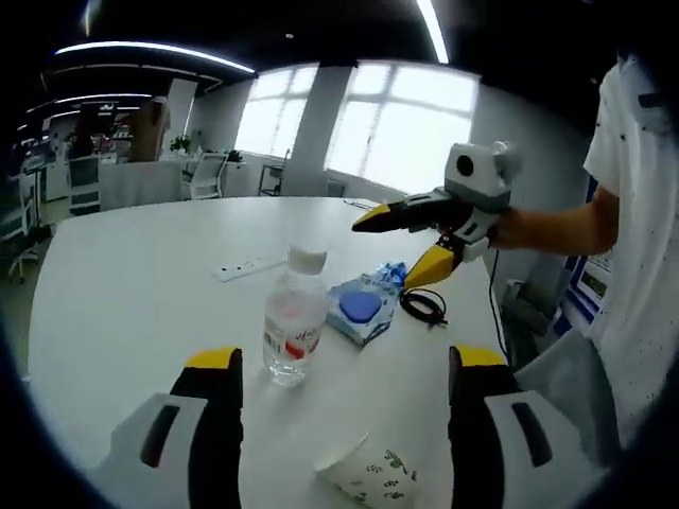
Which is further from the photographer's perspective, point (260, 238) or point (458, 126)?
point (458, 126)

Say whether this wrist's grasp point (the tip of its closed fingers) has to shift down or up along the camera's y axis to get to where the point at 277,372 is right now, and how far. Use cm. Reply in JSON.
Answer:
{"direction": "down", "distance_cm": 8.8}

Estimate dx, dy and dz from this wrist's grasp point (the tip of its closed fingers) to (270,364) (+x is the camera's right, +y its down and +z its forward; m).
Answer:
(-0.083, 0.076, 0.094)

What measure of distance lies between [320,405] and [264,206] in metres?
0.913

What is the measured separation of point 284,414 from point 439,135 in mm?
2760

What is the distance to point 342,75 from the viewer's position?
251.0 centimetres

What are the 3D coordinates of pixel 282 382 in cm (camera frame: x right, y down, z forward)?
(-7.7, 15.7, 22.8)

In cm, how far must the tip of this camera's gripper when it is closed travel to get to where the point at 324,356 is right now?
20.0

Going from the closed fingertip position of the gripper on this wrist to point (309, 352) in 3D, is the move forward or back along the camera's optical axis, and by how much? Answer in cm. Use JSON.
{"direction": "forward", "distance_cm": 9.2}

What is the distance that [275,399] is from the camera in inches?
8.16

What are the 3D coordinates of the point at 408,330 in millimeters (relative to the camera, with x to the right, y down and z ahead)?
(122, 152, 403)

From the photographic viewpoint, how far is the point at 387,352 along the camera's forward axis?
0.333 m

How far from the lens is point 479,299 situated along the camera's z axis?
2.041 feet

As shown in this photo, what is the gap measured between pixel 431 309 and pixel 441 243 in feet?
1.163

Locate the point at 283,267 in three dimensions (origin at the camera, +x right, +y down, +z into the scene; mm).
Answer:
(-145, 36, 503)

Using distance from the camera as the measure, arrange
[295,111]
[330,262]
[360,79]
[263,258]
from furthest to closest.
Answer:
[295,111] → [360,79] → [330,262] → [263,258]

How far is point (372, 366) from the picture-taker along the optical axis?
29.8 cm

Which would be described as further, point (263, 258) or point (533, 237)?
point (263, 258)

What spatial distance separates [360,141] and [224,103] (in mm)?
3835

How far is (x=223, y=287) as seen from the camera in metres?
0.364

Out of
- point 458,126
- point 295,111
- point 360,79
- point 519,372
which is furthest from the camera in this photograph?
point 295,111

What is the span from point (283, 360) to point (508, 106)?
299.1 cm

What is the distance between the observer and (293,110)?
10.090 feet

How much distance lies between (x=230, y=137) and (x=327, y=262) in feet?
15.502

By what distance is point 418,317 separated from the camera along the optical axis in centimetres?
44.3

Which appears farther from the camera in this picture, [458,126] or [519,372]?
[458,126]

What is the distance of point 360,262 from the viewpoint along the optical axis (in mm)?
656
